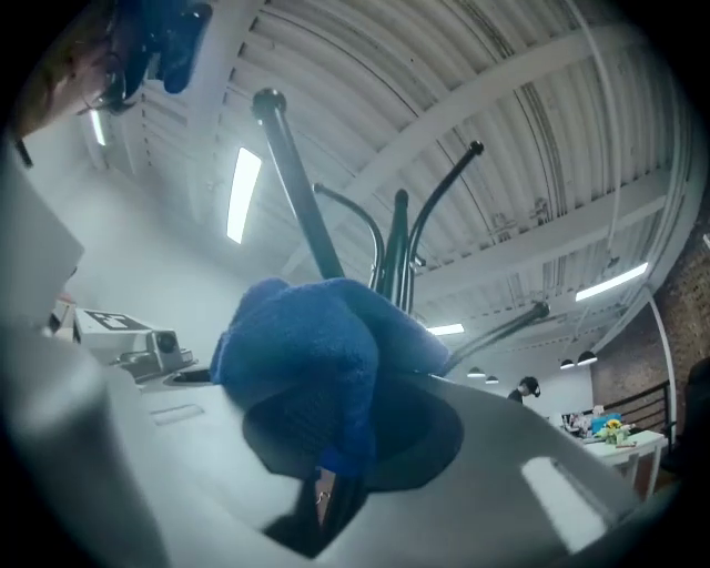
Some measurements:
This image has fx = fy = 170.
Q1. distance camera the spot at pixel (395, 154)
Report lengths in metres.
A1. approximately 1.013 m

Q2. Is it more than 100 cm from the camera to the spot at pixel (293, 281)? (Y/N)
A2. Y

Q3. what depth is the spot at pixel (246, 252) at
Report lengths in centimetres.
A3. approximately 251.2 cm

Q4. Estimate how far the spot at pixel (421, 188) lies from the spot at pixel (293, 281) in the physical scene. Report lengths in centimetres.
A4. approximately 247.2 cm

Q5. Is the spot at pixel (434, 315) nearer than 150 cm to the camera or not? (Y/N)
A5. N

